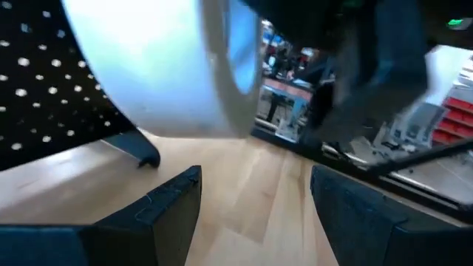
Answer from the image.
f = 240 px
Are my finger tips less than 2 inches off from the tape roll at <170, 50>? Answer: No
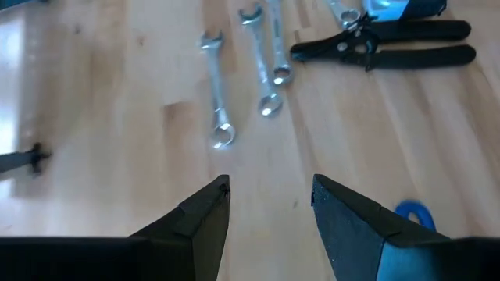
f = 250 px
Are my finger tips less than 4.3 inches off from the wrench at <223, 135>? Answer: No
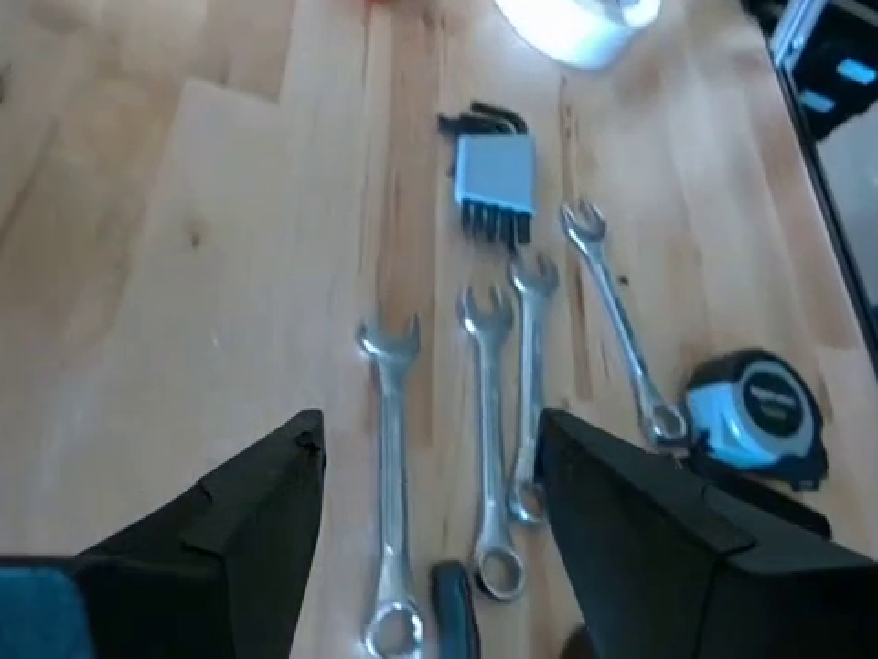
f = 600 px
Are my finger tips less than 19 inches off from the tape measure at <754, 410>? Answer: Yes
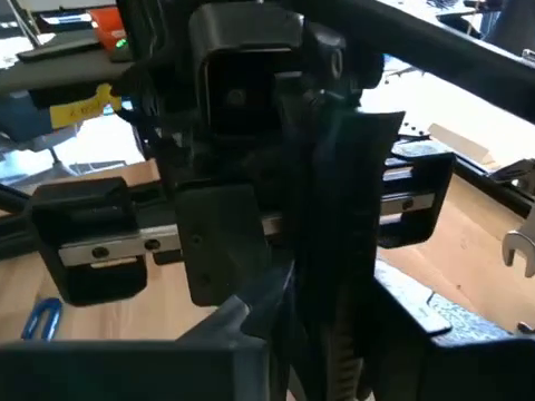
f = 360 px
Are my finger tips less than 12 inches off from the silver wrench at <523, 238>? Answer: Yes
